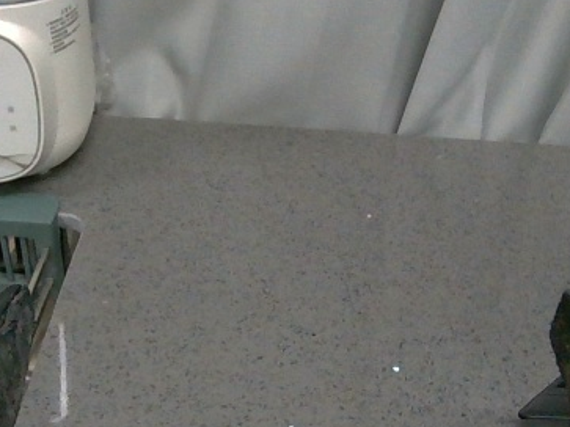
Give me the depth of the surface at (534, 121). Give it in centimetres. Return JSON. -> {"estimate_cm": 71.1}
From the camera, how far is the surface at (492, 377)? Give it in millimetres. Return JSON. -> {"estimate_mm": 426}
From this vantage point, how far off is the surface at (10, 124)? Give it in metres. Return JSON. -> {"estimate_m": 0.470}
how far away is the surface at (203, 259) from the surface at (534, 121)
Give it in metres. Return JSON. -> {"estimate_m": 0.428}
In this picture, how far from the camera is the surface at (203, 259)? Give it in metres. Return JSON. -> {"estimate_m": 0.486}
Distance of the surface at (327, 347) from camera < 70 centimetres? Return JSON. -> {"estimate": true}
